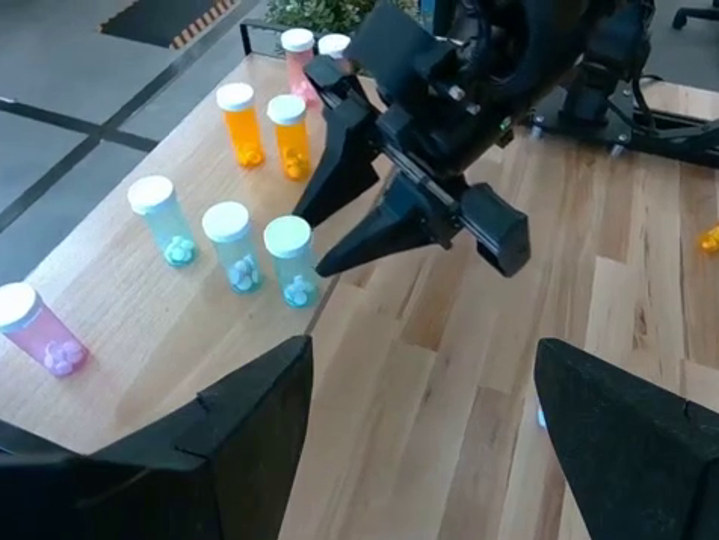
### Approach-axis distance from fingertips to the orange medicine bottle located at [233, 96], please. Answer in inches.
11.0 inches

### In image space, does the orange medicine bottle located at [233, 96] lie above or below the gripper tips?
above

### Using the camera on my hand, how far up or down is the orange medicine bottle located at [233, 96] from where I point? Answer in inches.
2.3 inches up

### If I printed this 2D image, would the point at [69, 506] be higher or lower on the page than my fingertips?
lower

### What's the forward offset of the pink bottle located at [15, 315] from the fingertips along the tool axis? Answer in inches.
4.9 inches

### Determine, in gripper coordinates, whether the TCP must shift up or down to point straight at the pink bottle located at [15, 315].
down

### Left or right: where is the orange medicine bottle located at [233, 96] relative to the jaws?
left

